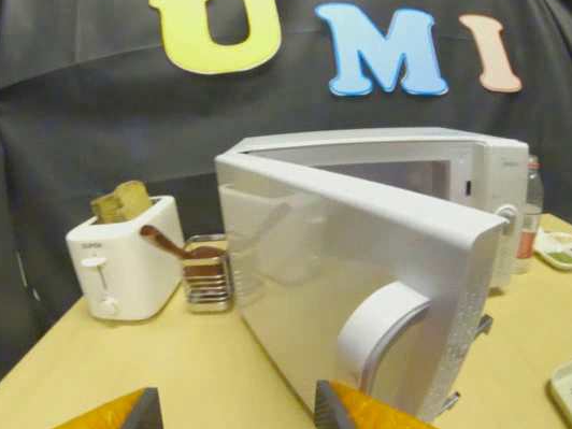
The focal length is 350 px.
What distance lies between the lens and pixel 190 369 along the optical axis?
401 millimetres

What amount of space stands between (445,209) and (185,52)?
84.1 centimetres

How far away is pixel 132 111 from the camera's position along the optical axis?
30.21 inches

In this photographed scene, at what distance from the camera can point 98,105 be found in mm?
742

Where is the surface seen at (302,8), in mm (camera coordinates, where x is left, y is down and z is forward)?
(-72, -647, 790)

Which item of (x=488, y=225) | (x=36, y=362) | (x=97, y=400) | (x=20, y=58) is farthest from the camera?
(x=20, y=58)

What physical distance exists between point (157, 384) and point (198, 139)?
2.128ft

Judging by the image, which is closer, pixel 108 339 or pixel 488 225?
pixel 488 225

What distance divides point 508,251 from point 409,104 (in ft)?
1.909

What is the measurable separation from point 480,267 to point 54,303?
1113 millimetres

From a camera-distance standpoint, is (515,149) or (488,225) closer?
(488,225)

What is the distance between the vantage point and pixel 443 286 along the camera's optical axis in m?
0.130

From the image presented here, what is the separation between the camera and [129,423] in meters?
0.094

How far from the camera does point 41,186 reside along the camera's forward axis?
75.9 cm

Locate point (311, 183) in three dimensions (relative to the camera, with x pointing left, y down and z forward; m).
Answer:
(-0.017, -0.023, 0.226)

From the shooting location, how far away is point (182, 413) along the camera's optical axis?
31.8cm

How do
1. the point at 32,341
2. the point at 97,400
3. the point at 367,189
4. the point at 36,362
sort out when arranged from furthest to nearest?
the point at 32,341 → the point at 36,362 → the point at 97,400 → the point at 367,189

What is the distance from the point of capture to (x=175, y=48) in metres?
0.759

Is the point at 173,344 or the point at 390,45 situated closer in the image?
the point at 173,344

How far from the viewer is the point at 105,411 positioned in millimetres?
98

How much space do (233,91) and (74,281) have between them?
2.459 feet

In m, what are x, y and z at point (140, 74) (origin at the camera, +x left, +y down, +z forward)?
(0.353, -0.414, 0.752)

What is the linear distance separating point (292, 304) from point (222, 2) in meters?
0.899
